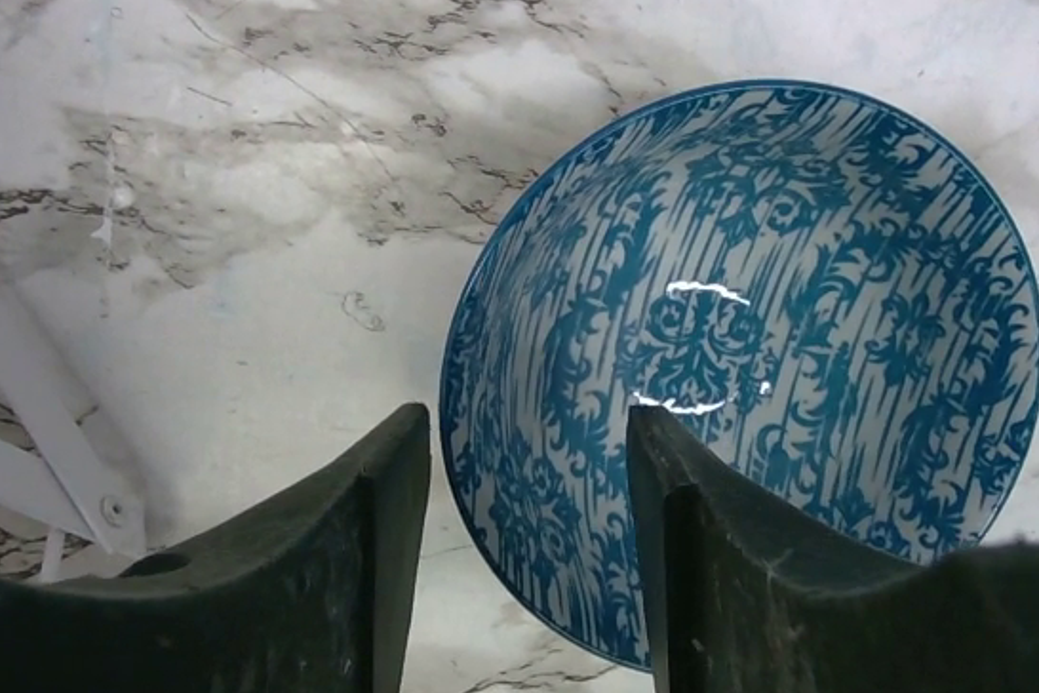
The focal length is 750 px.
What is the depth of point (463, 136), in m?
0.178
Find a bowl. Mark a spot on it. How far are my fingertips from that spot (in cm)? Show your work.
Where the fingertips would meet: pixel (528, 415), depth ≈ 14.9 cm
Bowl: pixel (773, 261), depth ≈ 17.9 cm
Forward = object depth - fingertip depth = 17.9 - 14.9 = 3.0 cm
Right of the fingertips ≈ 5.7 cm
Down from the fingertips ≈ -3.3 cm
Total distance = √(forward² + right² + down²) = √(3.0² + 5.7² + (-3.3)²) = 7.2 cm
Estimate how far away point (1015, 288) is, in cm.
14.4
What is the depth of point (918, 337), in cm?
16.8
